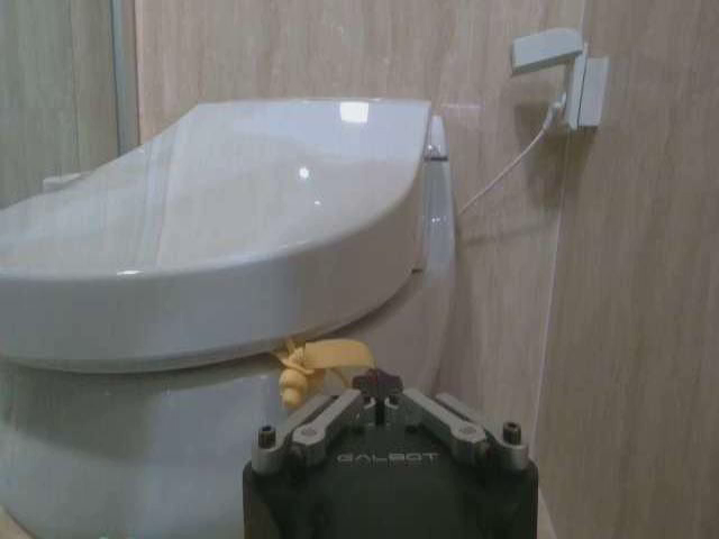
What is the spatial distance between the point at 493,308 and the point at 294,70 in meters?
0.572

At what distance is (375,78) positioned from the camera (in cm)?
78.0

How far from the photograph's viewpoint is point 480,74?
2.436 ft

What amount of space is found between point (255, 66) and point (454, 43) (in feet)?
1.419

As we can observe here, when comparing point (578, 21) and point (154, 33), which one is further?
point (154, 33)

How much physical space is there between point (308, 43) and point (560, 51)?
0.496m

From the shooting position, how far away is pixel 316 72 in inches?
31.43

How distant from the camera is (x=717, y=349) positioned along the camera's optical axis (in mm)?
307

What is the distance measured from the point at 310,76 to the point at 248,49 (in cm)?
14.7

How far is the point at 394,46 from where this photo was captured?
0.767 metres

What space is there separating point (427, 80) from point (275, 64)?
13.14 inches

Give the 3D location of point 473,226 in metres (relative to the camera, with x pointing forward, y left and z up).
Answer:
(0.731, -0.227, 0.075)

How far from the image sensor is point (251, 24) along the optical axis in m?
0.800

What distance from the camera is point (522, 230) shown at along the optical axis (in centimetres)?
71.2

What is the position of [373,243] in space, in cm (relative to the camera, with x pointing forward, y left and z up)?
(27.0, -1.0, 1.8)

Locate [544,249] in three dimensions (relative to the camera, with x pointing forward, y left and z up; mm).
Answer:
(706, -359, 38)

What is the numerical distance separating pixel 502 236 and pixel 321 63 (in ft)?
1.549

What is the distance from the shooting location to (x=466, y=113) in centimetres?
75.4

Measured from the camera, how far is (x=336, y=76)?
0.792 meters

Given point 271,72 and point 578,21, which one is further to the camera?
point 271,72
